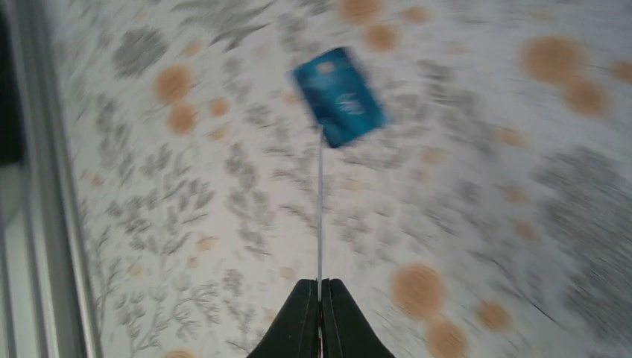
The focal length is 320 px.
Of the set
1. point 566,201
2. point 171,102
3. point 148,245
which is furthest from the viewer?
point 171,102

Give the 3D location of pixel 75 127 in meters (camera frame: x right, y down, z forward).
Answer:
(-0.245, -0.055, 0.320)

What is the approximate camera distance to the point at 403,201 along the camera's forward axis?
258 millimetres

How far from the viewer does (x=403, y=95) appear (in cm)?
27.6

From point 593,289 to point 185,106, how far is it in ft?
1.20

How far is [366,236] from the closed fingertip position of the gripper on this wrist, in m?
0.17

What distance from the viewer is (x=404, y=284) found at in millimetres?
245

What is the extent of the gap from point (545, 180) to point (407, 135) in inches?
4.35

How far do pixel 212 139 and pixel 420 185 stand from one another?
0.19 m

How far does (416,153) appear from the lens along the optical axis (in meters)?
0.26

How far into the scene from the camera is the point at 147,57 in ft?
1.07

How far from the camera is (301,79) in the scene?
29.3 centimetres

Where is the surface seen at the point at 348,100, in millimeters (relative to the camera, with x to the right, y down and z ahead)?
(27, -72, 281)

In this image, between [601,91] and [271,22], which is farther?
[271,22]

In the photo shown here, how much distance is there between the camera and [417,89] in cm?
27.5

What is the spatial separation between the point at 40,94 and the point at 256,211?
275 mm

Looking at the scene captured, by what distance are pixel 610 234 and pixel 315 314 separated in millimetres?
263

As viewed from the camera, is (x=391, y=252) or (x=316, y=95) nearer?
(x=391, y=252)

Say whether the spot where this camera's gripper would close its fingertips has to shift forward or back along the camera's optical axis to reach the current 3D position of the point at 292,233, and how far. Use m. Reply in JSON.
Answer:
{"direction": "forward", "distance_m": 0.170}

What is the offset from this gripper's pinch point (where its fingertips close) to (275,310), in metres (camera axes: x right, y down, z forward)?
(-0.035, 0.069, 0.160)

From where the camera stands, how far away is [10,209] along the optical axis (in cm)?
31.0

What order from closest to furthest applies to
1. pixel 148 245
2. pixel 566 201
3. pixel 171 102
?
pixel 566 201, pixel 148 245, pixel 171 102

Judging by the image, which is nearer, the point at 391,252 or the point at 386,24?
the point at 391,252

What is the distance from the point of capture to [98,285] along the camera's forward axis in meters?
0.28

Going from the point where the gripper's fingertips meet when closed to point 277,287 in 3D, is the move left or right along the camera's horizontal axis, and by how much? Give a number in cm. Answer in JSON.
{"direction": "left", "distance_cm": 3.4}

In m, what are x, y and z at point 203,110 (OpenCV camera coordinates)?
(-0.108, -0.068, 0.302)

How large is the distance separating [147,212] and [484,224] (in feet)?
0.94
